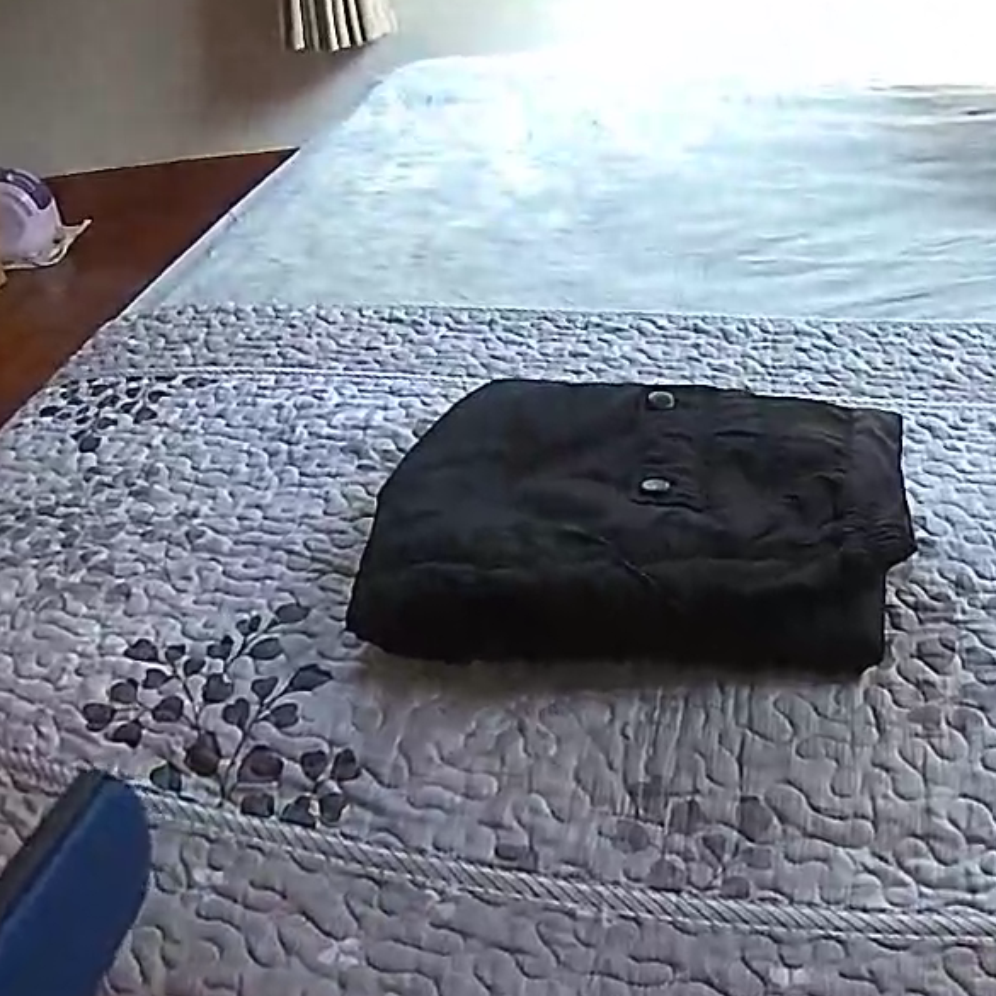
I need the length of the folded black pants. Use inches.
13.2 inches
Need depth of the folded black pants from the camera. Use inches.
24.5 inches
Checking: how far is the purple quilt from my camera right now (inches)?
20.2 inches
